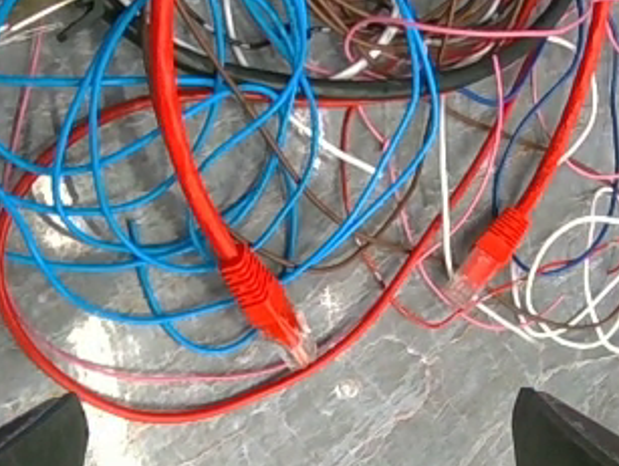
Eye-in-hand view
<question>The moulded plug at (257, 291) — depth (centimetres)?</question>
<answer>22.2</answer>
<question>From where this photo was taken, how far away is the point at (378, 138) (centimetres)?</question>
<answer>26.1</answer>
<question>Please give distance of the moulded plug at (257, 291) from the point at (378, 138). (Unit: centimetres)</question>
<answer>7.2</answer>
